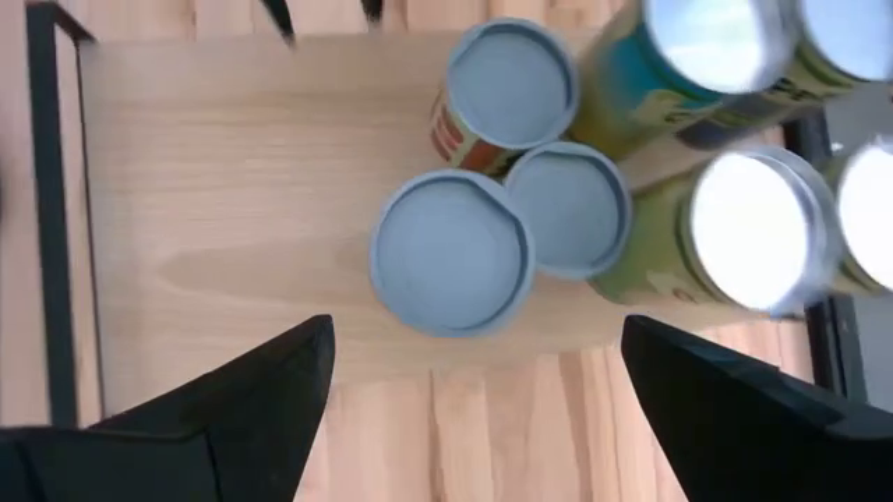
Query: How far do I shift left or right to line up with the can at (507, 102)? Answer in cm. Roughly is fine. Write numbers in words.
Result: Right two centimetres.
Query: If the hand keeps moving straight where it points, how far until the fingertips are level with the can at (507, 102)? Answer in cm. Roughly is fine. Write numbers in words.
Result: Thirteen centimetres.
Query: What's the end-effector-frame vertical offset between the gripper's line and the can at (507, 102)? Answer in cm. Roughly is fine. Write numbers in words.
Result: Up five centimetres.
